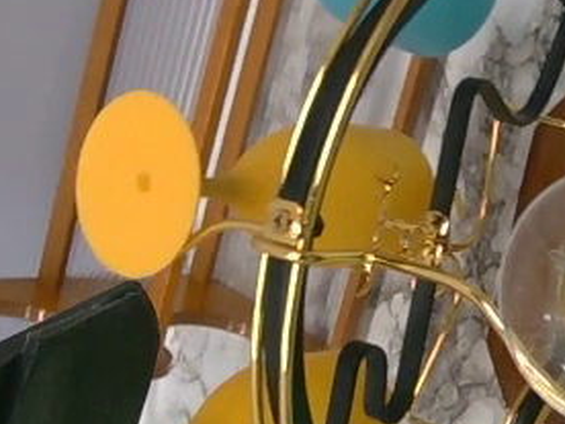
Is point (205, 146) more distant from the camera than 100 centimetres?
no

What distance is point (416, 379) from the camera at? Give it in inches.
12.9 inches

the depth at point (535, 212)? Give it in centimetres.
20.6 centimetres

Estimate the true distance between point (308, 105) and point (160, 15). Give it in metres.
0.313 metres

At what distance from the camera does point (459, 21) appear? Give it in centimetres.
41.3 centimetres

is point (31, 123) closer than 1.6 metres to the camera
yes

